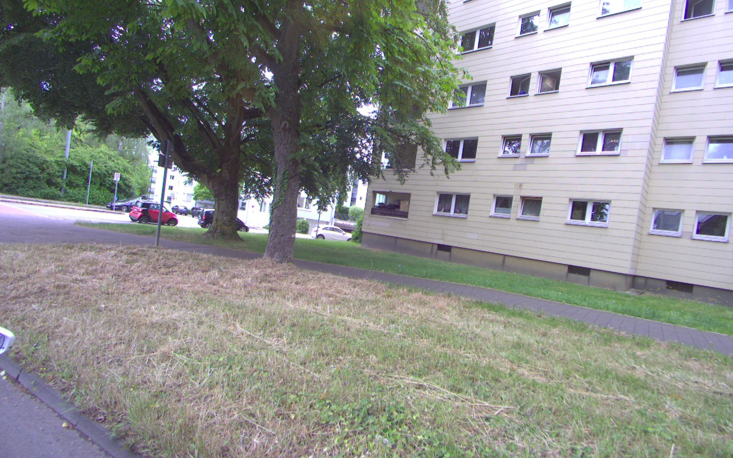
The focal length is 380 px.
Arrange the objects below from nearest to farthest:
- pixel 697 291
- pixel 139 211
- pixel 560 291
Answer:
1. pixel 560 291
2. pixel 697 291
3. pixel 139 211

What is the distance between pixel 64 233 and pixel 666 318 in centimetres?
1767

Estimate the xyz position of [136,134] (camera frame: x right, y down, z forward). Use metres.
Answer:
(-9.94, -4.31, 16.17)

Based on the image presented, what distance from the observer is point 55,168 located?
115 ft

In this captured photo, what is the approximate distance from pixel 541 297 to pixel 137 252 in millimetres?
9962

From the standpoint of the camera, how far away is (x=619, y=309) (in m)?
8.92

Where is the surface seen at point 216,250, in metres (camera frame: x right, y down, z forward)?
(-5.05, 0.35, 12.52)

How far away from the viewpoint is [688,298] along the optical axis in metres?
13.6

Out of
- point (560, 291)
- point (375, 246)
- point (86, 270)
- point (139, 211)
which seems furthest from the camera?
point (139, 211)

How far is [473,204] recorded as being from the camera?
58.9 ft

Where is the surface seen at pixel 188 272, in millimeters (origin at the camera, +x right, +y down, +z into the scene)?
(-3173, 558, 6638)

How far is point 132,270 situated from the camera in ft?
20.8

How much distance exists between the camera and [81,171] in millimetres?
37258

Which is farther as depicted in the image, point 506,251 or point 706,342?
point 506,251

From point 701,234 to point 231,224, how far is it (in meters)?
19.4

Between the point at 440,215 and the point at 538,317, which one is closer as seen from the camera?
the point at 538,317

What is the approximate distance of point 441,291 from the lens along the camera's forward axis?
8.61m

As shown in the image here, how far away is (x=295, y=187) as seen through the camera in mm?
7946

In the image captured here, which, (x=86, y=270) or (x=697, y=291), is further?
(x=697, y=291)

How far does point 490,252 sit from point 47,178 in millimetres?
39671

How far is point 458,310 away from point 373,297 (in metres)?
1.42

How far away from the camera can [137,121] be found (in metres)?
14.3

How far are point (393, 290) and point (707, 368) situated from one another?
4.67 meters
